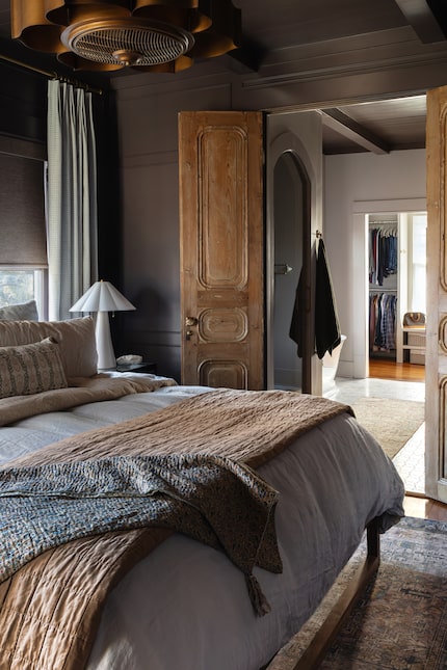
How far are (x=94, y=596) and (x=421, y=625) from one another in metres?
1.74

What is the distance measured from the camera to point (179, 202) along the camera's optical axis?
4.86m

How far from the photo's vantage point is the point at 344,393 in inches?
297

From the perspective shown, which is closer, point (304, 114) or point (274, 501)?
point (274, 501)

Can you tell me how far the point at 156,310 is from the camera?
5156mm

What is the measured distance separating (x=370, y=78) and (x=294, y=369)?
2568 millimetres

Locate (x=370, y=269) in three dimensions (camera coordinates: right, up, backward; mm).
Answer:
(2166, 964, -10148)

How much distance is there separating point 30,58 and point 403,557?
3793 mm

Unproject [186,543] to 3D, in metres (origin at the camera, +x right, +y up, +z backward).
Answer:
(-0.09, -0.51, -1.68)

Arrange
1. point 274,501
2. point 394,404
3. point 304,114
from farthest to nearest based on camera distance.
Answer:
point 394,404 > point 304,114 > point 274,501

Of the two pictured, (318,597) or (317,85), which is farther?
(317,85)

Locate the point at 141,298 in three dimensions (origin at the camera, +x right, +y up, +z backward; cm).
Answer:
(-62, 28, -523)

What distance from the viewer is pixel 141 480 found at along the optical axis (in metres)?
1.82

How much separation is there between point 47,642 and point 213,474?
0.66 metres

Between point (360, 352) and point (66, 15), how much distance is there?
6880mm

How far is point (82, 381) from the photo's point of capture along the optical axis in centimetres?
343

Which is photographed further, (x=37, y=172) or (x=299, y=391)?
(x=299, y=391)

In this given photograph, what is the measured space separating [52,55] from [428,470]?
3.63 m

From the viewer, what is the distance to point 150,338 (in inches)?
204

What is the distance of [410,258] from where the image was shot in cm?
1002

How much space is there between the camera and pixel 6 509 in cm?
171

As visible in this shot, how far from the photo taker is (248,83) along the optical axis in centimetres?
462

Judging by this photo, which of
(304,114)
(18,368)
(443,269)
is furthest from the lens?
(304,114)
